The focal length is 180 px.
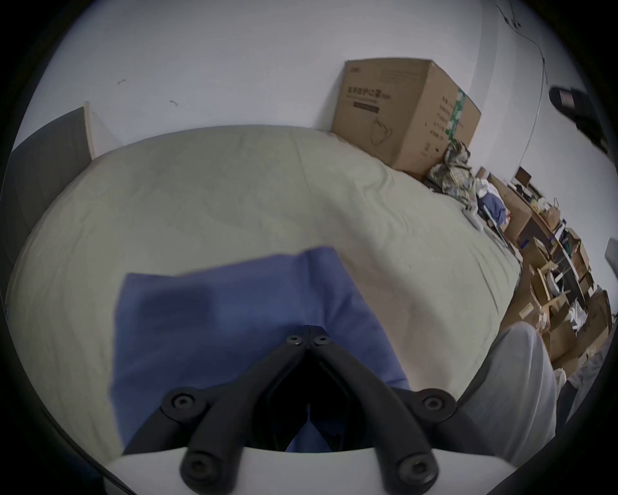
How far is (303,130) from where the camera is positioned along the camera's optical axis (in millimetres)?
929

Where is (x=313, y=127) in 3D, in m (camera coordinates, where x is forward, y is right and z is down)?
(0.955, 0.026, -0.733)

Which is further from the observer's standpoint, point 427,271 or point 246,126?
point 246,126

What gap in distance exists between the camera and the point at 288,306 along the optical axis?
17.6cm

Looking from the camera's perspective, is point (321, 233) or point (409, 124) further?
point (409, 124)

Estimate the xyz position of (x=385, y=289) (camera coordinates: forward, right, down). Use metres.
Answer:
(0.217, 0.098, 0.054)

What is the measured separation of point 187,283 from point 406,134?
78.9 cm

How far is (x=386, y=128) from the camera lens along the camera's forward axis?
631 millimetres

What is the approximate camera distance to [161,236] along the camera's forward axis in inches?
9.74

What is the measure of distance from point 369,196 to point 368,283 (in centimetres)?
24.9

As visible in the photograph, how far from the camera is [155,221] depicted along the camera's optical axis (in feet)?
0.91

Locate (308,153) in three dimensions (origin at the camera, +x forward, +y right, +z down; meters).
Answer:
(0.634, -0.005, -0.360)

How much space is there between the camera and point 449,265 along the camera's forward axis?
0.26m

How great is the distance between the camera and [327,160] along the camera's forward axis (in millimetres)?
587

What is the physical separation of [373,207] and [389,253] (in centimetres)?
13.2

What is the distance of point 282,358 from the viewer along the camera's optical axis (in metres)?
0.07

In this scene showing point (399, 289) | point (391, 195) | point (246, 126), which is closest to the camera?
point (399, 289)

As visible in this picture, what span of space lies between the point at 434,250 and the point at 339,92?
3.564ft

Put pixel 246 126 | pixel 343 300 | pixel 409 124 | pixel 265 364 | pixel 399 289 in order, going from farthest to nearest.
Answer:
pixel 246 126 → pixel 409 124 → pixel 399 289 → pixel 343 300 → pixel 265 364

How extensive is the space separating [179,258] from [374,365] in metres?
0.28

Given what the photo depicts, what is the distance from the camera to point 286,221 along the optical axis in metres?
0.30

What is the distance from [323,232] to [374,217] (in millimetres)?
117

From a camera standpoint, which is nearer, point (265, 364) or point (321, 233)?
point (265, 364)
